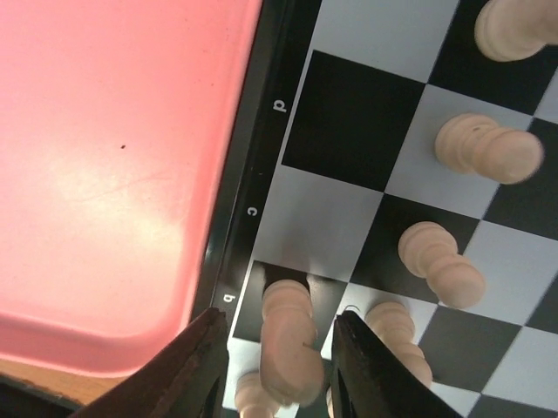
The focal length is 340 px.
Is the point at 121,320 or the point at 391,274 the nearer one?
the point at 391,274

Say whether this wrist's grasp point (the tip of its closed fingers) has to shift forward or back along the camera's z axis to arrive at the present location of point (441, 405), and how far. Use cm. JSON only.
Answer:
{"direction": "back", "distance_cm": 4.4}

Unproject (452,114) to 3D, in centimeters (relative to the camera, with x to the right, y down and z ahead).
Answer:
(4.7, -2.6, 9.3)

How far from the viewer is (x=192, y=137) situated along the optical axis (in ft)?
0.358

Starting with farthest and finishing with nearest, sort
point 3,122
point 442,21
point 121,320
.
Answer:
point 121,320 > point 3,122 > point 442,21

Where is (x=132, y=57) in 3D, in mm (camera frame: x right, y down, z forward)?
(-44, -45, 101)

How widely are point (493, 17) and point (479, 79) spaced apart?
15mm

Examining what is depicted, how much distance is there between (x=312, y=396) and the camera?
0.080m

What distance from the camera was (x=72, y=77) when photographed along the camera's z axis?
0.340 feet

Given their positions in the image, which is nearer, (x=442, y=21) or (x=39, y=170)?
(x=442, y=21)

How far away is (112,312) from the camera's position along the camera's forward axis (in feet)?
0.430

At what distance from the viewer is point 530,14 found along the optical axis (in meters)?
0.071

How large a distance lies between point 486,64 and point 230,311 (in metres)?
0.105

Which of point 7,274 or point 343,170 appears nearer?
point 343,170

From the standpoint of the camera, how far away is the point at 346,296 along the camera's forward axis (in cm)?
11.3

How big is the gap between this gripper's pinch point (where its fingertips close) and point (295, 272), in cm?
2.0

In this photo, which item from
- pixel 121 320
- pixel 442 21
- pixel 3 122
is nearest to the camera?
pixel 442 21

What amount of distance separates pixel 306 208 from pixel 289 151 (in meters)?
0.018

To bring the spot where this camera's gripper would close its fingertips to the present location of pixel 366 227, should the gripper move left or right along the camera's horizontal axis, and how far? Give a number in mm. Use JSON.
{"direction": "right", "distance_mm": 26}

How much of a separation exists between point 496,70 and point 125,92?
10.6 cm

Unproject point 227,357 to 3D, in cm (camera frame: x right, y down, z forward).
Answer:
(-1.4, 4.1, 9.2)

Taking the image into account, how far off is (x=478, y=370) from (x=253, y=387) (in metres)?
0.081

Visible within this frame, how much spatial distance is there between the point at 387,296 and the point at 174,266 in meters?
0.075

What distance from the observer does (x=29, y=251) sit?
0.123m

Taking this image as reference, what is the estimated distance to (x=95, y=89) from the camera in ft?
0.343

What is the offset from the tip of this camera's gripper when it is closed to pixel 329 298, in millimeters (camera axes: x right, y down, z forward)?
(15, -4, 18)

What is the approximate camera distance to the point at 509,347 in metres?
0.119
